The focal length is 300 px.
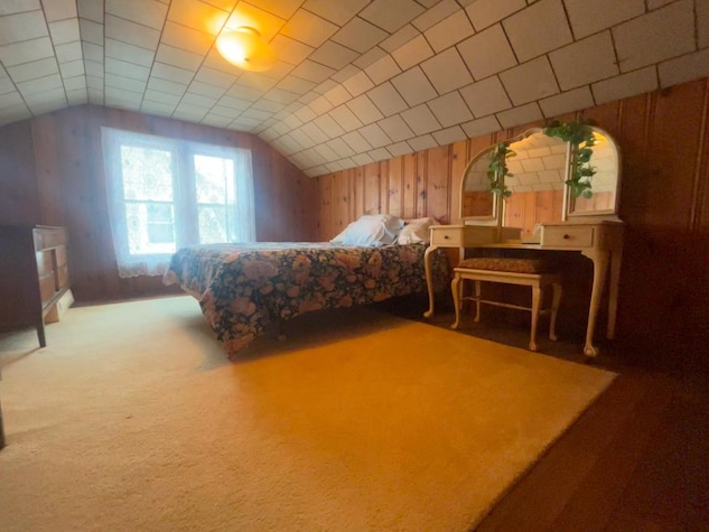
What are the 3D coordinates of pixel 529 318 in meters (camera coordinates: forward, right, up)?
(2.44, 1.43, -0.43)

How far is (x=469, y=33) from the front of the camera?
74.8 inches

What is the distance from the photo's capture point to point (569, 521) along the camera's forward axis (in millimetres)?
758

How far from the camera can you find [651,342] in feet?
6.18

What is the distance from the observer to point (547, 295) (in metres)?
2.36

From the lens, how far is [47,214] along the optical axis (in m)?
3.05

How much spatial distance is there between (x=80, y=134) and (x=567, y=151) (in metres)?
4.54

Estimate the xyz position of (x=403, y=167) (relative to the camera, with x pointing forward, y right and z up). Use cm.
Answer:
(334, 55, 110)

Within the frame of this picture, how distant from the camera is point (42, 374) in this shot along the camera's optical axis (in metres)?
1.53

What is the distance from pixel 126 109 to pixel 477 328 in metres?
4.27

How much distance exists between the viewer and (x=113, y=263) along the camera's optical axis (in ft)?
11.1

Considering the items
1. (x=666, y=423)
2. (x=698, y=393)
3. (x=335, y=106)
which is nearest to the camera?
(x=666, y=423)

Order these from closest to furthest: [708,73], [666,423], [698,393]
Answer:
1. [666,423]
2. [698,393]
3. [708,73]

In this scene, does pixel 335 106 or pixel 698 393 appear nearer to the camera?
pixel 698 393

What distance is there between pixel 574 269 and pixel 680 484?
158cm

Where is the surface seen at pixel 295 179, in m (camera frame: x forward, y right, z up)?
(4.61, -0.91, 1.33)

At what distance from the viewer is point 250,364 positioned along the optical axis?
1672 millimetres

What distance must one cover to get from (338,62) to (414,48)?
625mm

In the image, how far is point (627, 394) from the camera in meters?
1.35

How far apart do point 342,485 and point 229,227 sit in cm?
382

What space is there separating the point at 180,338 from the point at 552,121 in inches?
121

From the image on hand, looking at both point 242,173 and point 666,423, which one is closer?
point 666,423

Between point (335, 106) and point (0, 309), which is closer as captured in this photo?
point (0, 309)
